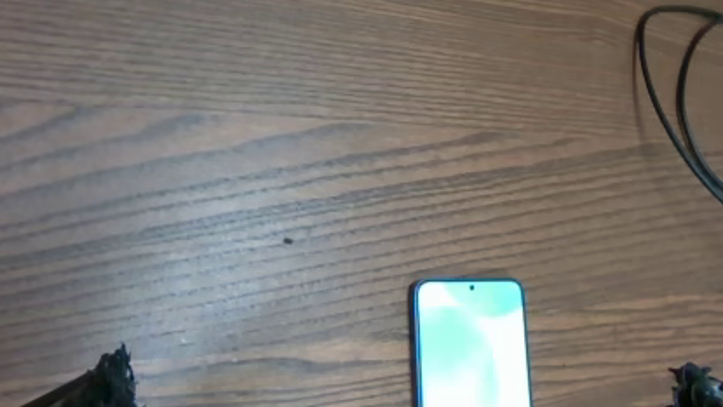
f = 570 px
Roughly how far is the spot at pixel (x=91, y=157) from the spot at pixel (x=2, y=103) in the actual scene? Measure in mm. approximately 42 millimetres
Roughly how far is the spot at pixel (x=185, y=26) from the spot at pixel (x=485, y=159) in the actual scene? Measure in mm. approximately 190 millimetres
Roughly how far is the spot at pixel (x=223, y=113) from the spot at pixel (x=155, y=277) in the actual scene? Measure in mm. approximately 88 millimetres
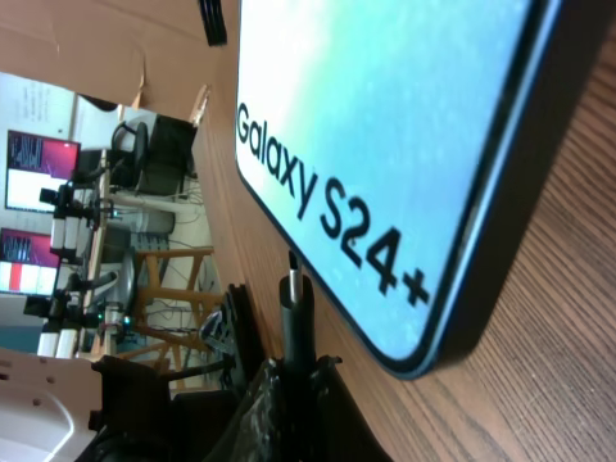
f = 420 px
Roughly how far is the spot at pixel (x=7, y=114) from the spot at pixel (x=272, y=94) in the actual scene? Measure in mm. approximately 3916 millimetres
Roughly how far is the spot at pixel (x=434, y=415) from the spot at pixel (x=166, y=34) in the actual scene? Measure in mm. approximately 654 millimetres
Roughly how far is the spot at pixel (x=557, y=80) from the spot at pixel (x=108, y=84) in the actual scene? Measure in mm. approximately 749 millimetres
